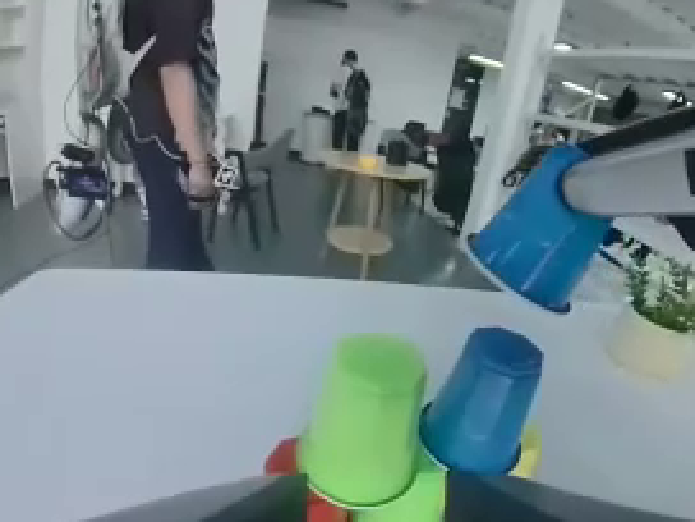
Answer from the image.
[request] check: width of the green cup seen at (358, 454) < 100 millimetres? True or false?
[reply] true
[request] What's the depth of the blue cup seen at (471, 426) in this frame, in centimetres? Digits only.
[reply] 22.1
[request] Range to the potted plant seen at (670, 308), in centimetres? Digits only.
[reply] 50.4
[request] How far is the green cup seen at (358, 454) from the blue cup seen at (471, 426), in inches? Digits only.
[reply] 2.8
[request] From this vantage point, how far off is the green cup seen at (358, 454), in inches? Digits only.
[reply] 7.7
